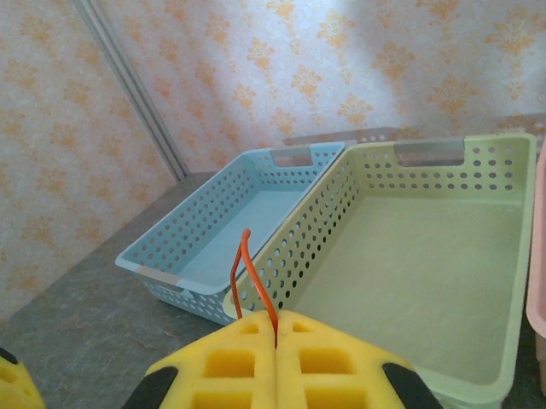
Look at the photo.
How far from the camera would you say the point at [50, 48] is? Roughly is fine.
The estimated depth of the point at [50, 48] from the camera is 64cm.
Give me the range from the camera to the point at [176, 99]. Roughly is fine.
The camera depth at the point at [176, 99] is 74cm.
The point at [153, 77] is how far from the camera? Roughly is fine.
Along the camera's viewing axis, the point at [153, 77] is 74cm out.
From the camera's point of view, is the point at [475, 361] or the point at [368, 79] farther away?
Ranking the point at [368, 79] and the point at [475, 361] by depth, the farther comes out as the point at [368, 79].
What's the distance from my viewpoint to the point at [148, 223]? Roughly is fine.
Along the camera's viewing axis, the point at [148, 223] is 70cm out.
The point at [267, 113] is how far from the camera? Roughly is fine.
The distance between the camera and the point at [267, 113] comes out to 64cm.
